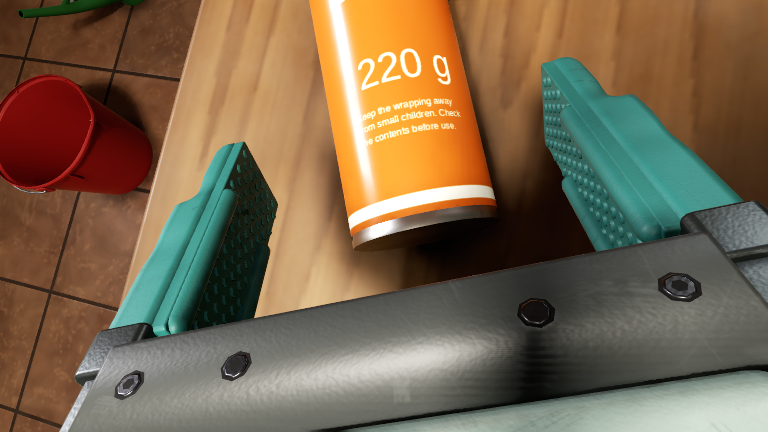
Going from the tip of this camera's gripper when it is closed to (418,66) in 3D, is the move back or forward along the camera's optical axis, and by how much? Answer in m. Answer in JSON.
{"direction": "forward", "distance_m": 0.027}

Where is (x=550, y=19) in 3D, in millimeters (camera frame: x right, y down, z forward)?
(85, -100, 233)

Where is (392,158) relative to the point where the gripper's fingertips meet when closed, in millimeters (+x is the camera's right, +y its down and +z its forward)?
(-1, 3, 21)

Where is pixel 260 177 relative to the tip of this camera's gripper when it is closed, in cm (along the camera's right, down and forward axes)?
(-4.6, 1.2, 0.5)

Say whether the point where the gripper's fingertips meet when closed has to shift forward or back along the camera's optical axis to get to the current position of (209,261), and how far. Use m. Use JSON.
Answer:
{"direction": "back", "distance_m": 0.043}

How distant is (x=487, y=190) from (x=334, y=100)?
2.92 inches

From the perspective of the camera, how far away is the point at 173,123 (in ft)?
0.87

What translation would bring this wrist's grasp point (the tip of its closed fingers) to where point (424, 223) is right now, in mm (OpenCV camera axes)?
(11, 28, 16)

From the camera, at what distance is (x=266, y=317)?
73 millimetres

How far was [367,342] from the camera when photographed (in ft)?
0.21

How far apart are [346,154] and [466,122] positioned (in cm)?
5.0

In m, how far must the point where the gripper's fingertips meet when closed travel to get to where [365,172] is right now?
0.03

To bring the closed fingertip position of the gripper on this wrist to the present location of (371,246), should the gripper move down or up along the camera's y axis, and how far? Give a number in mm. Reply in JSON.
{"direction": "down", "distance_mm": 38}

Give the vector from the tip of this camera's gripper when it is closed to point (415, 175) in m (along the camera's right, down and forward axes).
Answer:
(0.008, 0.010, 0.019)

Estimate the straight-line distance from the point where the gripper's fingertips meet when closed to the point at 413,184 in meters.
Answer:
0.02

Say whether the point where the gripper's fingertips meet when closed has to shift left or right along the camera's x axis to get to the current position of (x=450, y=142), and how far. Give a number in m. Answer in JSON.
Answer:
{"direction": "right", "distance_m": 0.022}

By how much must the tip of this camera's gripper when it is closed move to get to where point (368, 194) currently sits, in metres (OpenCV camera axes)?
(-0.010, 0.017, 0.026)

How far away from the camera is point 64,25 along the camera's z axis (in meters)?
1.44

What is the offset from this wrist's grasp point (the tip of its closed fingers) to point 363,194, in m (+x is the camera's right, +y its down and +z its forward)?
(-0.012, 0.016, 0.028)

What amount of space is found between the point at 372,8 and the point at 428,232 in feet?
0.30
